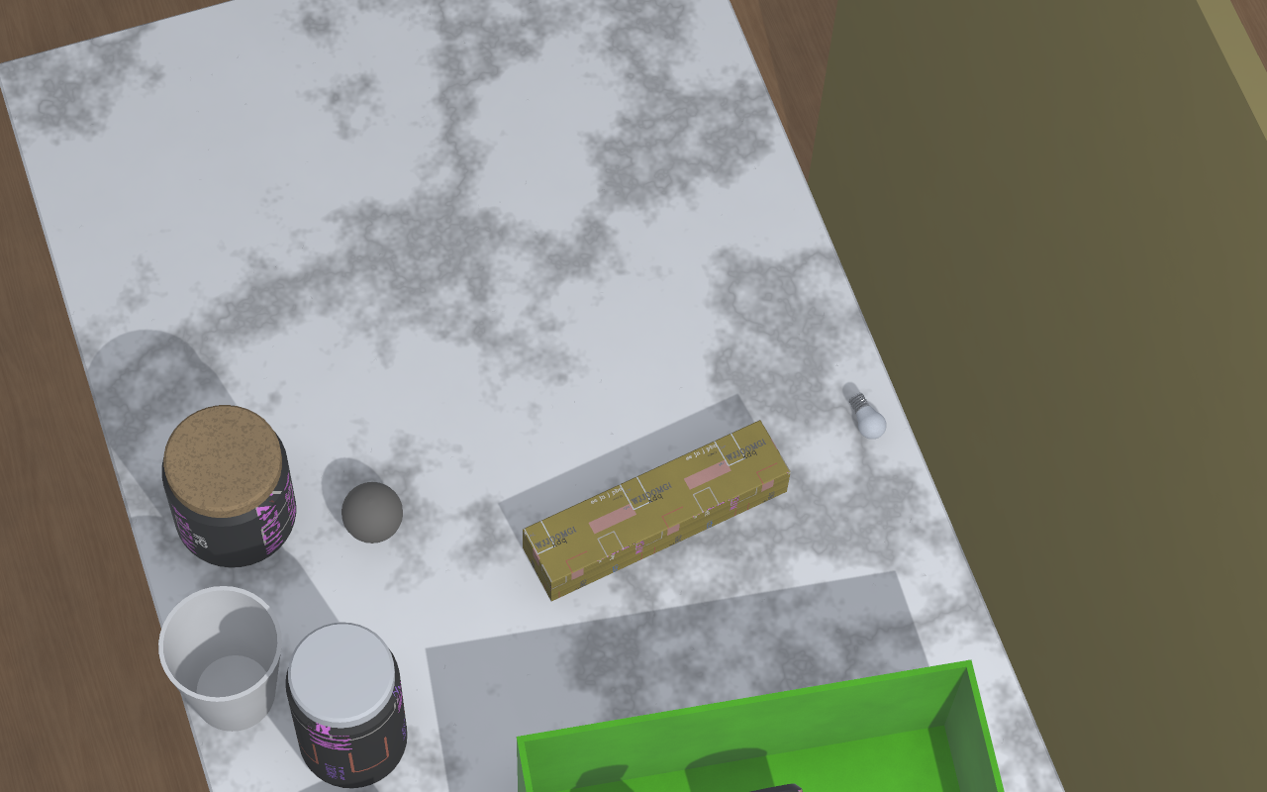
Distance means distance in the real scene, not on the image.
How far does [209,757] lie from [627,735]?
298 millimetres

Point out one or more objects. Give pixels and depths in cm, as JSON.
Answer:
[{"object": "jar", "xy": [346, 705], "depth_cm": 185.9}, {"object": "box", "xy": [655, 510], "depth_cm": 203.0}]

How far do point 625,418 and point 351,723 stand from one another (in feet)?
1.16

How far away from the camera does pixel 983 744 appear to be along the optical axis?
1.88m

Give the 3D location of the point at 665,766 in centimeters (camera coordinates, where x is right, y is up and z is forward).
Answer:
(2.2, -25.0, 197.1)

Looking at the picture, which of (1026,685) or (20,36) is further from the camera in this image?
(20,36)

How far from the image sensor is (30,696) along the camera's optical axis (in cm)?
265.9

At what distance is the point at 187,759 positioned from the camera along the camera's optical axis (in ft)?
8.65

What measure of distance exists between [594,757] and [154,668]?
2.804ft

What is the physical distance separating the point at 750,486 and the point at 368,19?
494mm

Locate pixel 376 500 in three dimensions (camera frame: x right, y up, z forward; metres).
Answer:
(-0.178, -0.072, 2.021)

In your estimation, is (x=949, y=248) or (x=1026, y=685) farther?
(x=1026, y=685)

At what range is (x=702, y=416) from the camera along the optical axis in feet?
6.90

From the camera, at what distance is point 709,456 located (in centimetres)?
204.8

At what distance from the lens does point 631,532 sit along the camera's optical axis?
6.634ft

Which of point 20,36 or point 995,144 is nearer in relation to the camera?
point 995,144

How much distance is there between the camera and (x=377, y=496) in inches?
79.63

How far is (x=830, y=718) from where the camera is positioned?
1.94 metres
